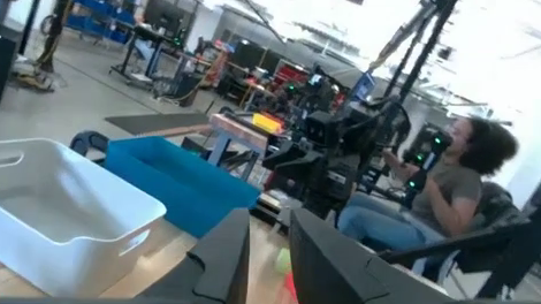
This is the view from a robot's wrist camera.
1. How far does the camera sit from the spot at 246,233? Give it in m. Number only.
0.087
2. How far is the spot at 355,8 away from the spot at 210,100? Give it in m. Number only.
2.431
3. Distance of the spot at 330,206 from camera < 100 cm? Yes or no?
Yes
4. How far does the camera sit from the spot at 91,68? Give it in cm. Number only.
547.6
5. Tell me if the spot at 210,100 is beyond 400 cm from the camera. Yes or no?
Yes
